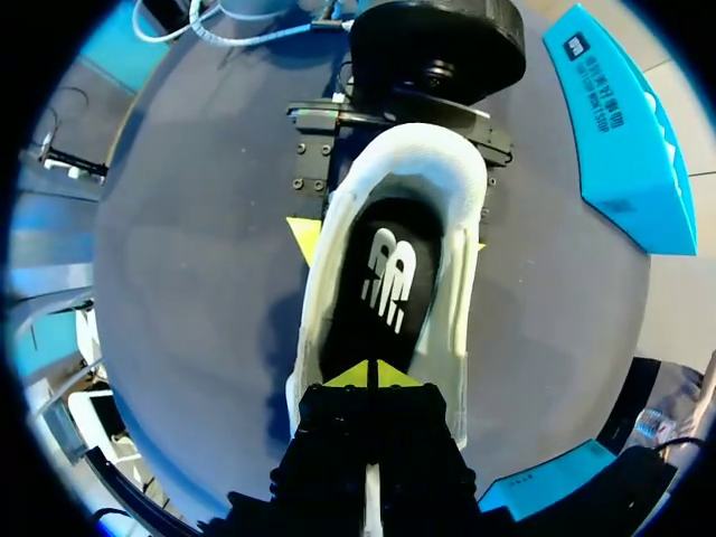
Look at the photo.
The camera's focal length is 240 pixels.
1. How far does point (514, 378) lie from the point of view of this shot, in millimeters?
198 mm
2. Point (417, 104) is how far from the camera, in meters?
0.098 m
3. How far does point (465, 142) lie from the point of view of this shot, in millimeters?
65 mm
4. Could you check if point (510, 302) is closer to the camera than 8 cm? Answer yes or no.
no
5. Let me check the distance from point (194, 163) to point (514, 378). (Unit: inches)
15.3 in
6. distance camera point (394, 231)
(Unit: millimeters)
138 mm
